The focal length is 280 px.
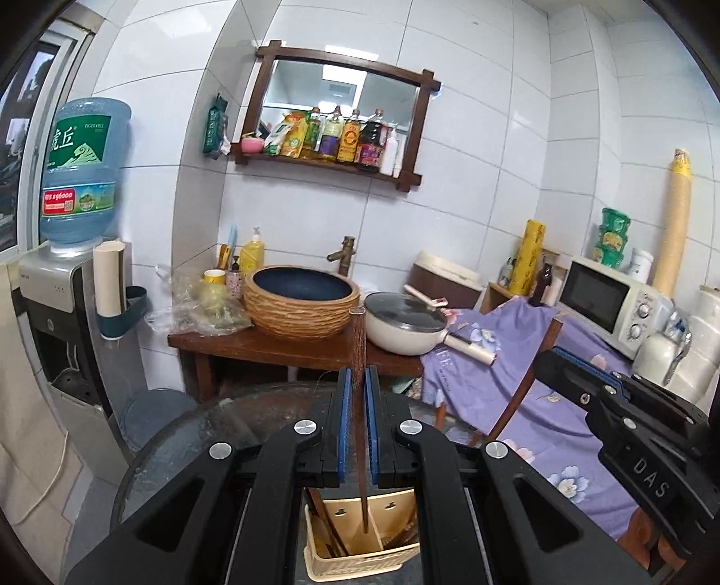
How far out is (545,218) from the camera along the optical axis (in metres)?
1.12

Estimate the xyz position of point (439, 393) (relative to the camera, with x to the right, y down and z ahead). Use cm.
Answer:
(25.5, 28.9, 81.9)

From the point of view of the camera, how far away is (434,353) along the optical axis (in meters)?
0.88

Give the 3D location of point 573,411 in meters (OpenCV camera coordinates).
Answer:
(0.666, 0.340, 0.619)

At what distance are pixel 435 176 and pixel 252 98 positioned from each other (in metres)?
0.84

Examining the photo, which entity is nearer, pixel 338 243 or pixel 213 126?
pixel 213 126

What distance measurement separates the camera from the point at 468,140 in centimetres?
102.6

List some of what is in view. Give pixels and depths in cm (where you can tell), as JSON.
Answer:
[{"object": "cream utensil basket", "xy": [360, 556]}, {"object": "purple floral cloth", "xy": [540, 405], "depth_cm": 68.8}, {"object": "wooden counter", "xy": [270, 349], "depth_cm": 75.2}, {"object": "microwave", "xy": [603, 299]}, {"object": "round glass table", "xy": [189, 441]}, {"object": "woven basin", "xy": [302, 304], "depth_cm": 73.7}]

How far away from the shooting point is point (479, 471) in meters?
0.06

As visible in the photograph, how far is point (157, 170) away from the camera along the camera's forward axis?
55.3cm

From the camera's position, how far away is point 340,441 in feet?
0.25

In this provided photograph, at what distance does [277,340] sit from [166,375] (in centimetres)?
46.9

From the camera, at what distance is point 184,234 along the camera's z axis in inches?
27.96

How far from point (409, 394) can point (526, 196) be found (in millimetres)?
1142

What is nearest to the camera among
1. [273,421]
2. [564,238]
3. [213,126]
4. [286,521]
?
[286,521]

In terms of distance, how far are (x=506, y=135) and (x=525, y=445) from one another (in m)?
1.33

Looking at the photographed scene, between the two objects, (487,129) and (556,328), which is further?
(487,129)

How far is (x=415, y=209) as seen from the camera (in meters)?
1.12
